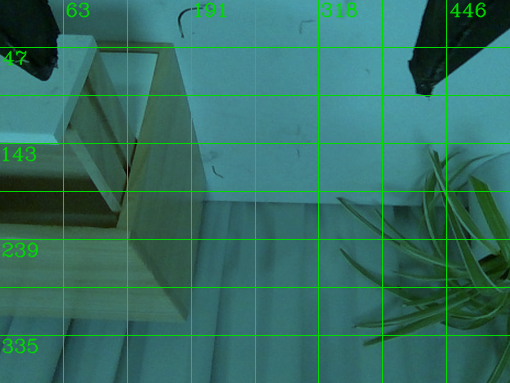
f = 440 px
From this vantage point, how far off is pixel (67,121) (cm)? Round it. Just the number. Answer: 25
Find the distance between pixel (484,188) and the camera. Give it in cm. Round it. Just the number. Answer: 46
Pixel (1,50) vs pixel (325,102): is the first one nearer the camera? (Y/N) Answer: Y
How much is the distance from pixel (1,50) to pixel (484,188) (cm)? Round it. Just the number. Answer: 48
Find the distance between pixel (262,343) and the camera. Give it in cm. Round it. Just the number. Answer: 59
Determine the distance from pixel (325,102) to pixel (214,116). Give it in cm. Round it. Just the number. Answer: 13
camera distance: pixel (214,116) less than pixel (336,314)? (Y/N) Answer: Y
